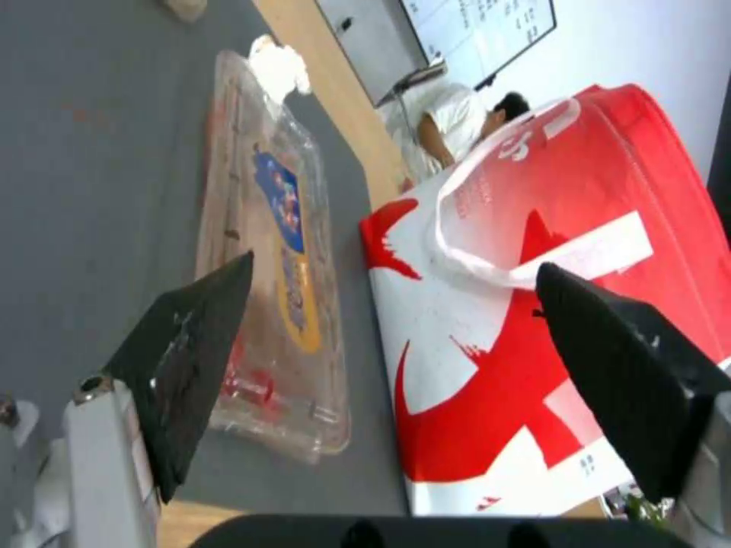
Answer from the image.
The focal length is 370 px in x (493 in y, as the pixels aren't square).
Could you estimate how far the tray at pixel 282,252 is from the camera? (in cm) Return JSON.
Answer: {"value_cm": 27.3}
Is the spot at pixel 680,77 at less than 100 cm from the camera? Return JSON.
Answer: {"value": false}
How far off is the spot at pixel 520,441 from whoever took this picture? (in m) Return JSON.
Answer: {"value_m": 0.297}
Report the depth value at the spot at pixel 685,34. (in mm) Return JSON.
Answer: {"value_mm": 2470}
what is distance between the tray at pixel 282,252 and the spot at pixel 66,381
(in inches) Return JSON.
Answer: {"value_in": 5.9}
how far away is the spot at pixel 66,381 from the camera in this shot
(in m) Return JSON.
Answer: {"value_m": 0.141}
